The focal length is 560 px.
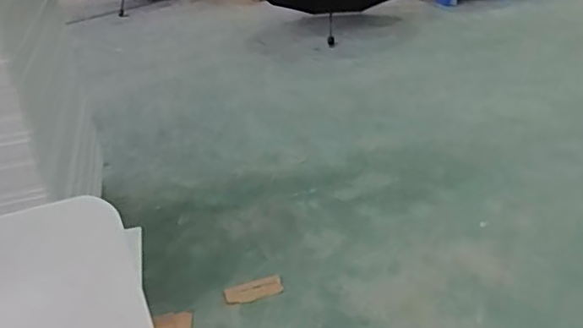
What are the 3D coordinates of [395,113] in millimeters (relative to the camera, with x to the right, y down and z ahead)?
(520, -251, 2785)

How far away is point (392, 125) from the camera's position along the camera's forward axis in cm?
265.5

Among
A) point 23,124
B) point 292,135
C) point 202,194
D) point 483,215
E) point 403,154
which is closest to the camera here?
point 23,124

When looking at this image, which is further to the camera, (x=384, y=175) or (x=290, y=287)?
(x=384, y=175)

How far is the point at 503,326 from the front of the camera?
1.378 meters

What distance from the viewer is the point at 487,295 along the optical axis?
1.469m

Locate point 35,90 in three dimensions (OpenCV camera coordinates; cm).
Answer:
(-54.1, -15.4, 117.9)

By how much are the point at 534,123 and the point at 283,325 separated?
5.759 feet

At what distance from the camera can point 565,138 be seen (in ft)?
7.947

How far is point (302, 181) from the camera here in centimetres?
213.2

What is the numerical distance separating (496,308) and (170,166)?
1.485 metres

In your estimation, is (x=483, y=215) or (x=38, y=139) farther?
(x=483, y=215)

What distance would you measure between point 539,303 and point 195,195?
1238 mm

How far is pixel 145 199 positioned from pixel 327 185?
2.209ft

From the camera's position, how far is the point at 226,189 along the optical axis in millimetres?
2170

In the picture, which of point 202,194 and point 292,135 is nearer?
point 202,194

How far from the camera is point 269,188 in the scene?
2154 mm

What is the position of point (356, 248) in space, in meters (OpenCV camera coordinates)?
(0.199, 0.262, 1.723)

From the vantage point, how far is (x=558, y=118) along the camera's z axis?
2693mm

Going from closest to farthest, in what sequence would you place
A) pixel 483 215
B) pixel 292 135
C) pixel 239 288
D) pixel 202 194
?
1. pixel 239 288
2. pixel 483 215
3. pixel 202 194
4. pixel 292 135

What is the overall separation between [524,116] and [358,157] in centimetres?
97.7

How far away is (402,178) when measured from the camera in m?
2.126

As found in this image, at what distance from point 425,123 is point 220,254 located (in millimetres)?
1350
